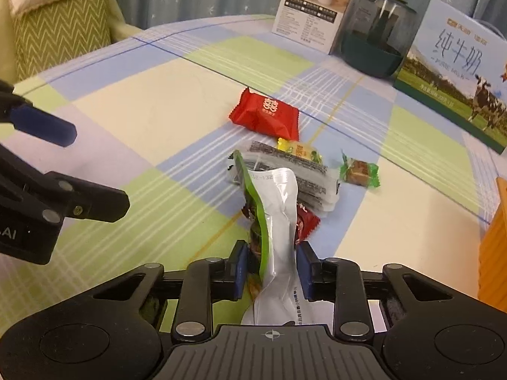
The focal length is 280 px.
Q: What would a ruler say the red packet is, lengthwise, in centimetres?
A: ~6.4cm.
Q: What's the depth to the green-wrapped candy, in centimetres?
A: ~24.5cm.
Q: the cushion or the red packet nearer to camera
A: The red packet.
Q: What's the distance between the red packet near (x=265, y=114) and the cushion near (x=58, y=15), in centimetres?
A: ~96.2cm.
